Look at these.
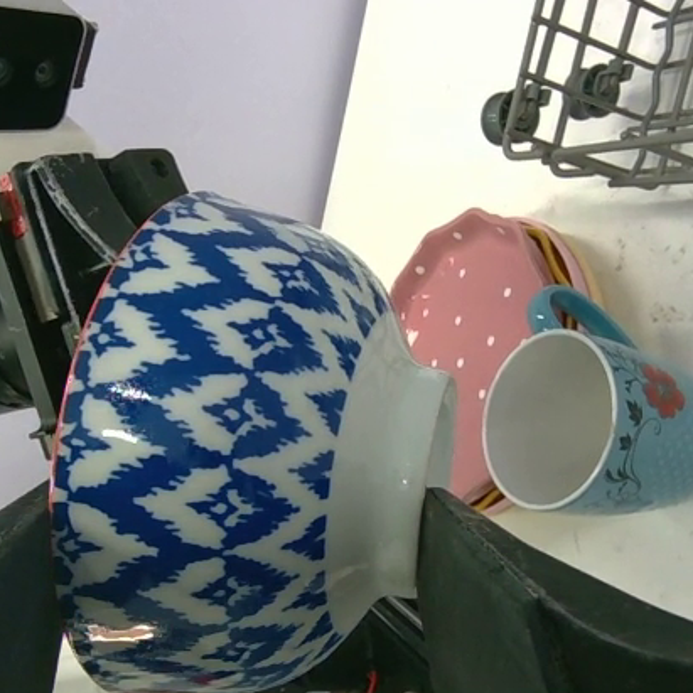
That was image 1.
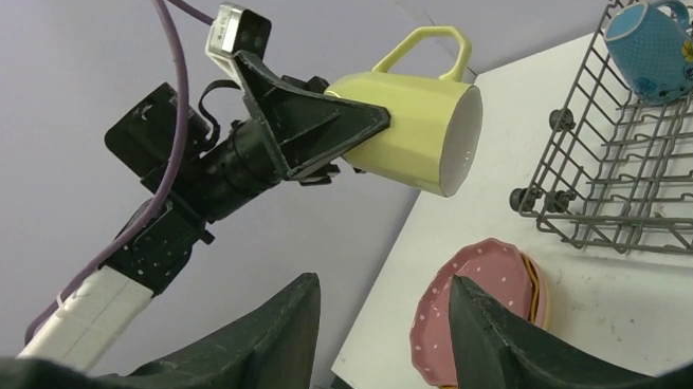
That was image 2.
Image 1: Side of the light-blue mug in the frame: right.
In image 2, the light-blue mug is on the right.
